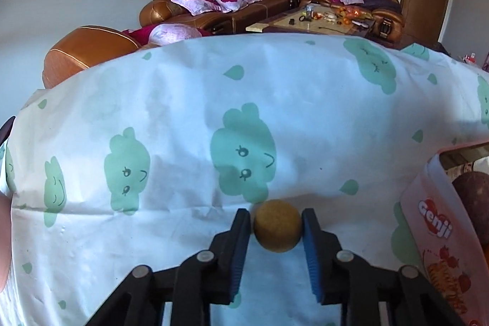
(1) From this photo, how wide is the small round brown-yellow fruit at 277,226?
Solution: 2.4 cm
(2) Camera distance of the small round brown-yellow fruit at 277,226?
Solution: 10.4 cm
